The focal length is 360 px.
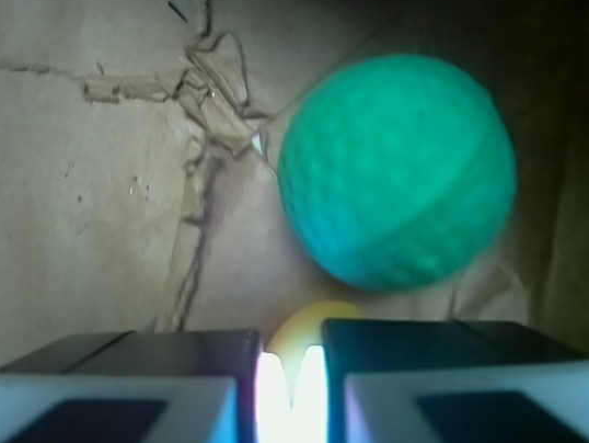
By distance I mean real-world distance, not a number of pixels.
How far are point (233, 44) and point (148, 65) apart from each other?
31mm

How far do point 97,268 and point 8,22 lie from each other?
0.295ft

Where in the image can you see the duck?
(312, 325)

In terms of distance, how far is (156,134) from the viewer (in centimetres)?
12.0

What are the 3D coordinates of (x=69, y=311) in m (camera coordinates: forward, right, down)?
(0.111, -0.073, 0.029)

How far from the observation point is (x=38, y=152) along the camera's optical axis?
111 mm

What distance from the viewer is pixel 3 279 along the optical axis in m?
0.11

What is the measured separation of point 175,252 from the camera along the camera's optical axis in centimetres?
11.8

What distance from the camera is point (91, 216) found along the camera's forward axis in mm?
114

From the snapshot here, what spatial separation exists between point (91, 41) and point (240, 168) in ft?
0.22

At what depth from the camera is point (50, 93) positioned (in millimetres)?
113

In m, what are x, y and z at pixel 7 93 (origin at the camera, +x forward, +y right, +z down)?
(0.109, -0.095, -0.043)

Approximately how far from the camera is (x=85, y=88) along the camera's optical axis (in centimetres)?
11.5

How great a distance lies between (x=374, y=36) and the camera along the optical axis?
0.14 metres
